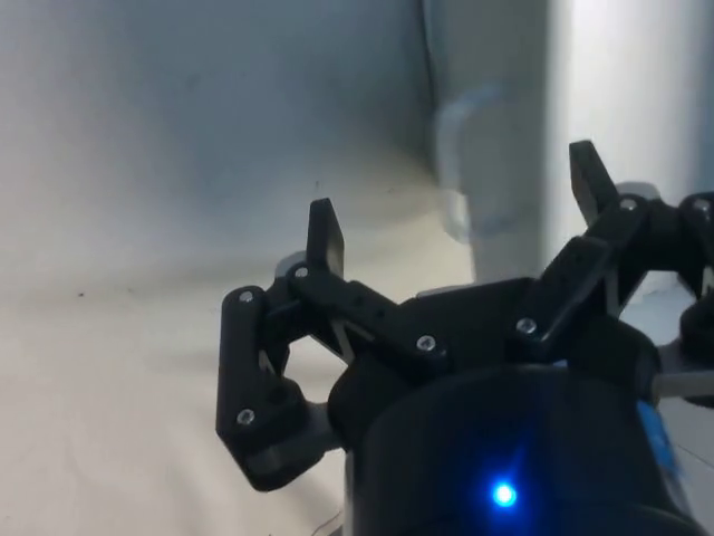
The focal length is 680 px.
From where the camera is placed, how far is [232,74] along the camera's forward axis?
47.4 centimetres

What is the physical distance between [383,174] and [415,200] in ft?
0.16

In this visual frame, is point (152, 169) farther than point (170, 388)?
No

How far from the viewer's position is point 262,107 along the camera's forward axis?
496 mm

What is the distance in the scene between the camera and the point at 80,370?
494mm

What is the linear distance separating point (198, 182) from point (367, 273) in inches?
7.44

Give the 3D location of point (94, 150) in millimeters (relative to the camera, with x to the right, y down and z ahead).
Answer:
(-171, -84, 440)

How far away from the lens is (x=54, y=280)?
45.8cm

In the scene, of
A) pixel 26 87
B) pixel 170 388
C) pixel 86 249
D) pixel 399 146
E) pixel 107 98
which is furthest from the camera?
pixel 399 146

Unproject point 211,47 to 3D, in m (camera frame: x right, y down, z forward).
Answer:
(-0.099, -0.156, 0.458)

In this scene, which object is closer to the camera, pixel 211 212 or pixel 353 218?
pixel 211 212

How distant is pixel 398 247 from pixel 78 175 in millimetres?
289

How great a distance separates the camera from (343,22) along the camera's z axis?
0.51 metres

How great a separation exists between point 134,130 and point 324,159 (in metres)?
0.15

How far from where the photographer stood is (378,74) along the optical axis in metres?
0.54

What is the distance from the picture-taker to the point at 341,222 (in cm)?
57.8

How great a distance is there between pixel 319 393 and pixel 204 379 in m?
0.12

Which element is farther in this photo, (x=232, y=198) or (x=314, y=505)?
(x=314, y=505)

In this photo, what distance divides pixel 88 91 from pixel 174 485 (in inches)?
13.12

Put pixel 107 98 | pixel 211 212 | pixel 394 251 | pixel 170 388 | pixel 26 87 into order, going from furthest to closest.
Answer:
pixel 394 251 > pixel 170 388 > pixel 211 212 > pixel 107 98 > pixel 26 87

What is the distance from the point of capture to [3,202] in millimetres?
422

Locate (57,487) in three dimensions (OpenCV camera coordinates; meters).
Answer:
(-0.230, 0.157, 0.520)

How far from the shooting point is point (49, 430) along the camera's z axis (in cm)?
49.8
